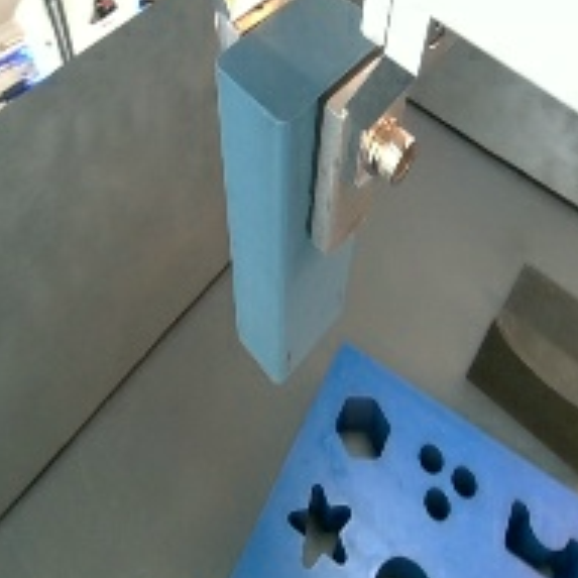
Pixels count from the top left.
- How far does the surface at x=509, y=431 lie from the point of view of this shot? Report lengths in meters. Just the number.
= 0.434
- The surface at x=564, y=337 vs the surface at x=500, y=104, which is nearer the lens?
= surface at x=564, y=337
- Estimate the camera's range to the surface at x=164, y=561. Report lengths in meters. Just the number.
= 0.374
